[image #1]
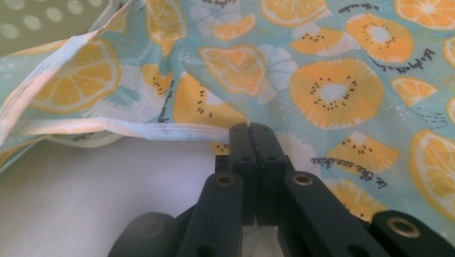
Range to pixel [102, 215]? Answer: 11.4 cm.
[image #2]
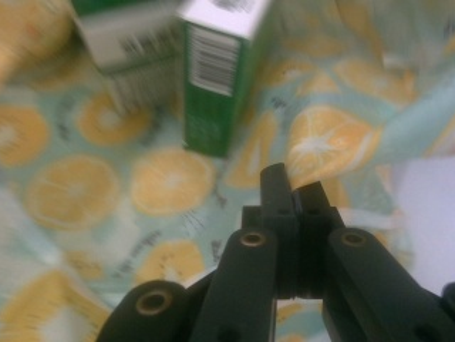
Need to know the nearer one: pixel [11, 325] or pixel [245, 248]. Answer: Pixel [245, 248].
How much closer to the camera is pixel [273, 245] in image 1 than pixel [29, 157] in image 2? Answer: 11.2 cm.
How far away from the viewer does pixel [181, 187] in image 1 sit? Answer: 9.5 cm.
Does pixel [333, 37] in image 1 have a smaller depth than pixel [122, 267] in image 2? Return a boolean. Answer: True
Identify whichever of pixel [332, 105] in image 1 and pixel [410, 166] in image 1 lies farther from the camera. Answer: Pixel [332, 105] in image 1.
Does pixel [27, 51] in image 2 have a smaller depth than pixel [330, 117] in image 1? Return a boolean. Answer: False
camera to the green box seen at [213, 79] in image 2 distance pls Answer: 15.1 cm.
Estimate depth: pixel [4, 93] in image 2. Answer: 21.0 cm.
